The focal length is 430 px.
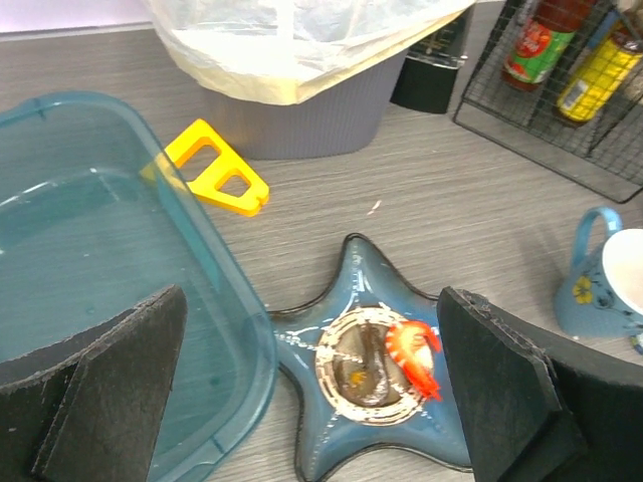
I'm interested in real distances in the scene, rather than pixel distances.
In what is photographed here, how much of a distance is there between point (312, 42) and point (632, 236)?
0.31 meters

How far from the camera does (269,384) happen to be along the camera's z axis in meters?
0.31

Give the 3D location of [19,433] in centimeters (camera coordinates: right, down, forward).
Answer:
(-4.5, 2.9, 6.4)

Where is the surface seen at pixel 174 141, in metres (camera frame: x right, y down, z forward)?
(-0.163, -0.111, 0.483)

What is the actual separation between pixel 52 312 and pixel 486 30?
66.2 cm

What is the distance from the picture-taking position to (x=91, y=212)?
0.45 m

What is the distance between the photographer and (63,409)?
0.08 metres

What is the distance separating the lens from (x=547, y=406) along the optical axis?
80mm

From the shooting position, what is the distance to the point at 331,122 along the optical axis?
1.465 feet

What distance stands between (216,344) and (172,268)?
90 mm

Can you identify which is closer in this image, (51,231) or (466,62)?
(51,231)

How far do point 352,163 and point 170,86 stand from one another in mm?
248

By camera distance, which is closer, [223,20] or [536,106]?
[223,20]

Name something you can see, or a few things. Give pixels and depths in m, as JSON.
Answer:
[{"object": "teal tub", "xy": [52, 272], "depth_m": 0.418}, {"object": "dish", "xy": [373, 403], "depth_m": 0.372}, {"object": "shrimp", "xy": [413, 353], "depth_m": 0.386}]

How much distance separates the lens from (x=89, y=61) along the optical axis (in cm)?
55.1

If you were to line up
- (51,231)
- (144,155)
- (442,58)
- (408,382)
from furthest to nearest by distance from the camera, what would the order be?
(442,58) > (51,231) > (144,155) > (408,382)

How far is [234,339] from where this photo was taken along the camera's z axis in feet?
1.31

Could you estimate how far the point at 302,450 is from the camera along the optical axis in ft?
1.09
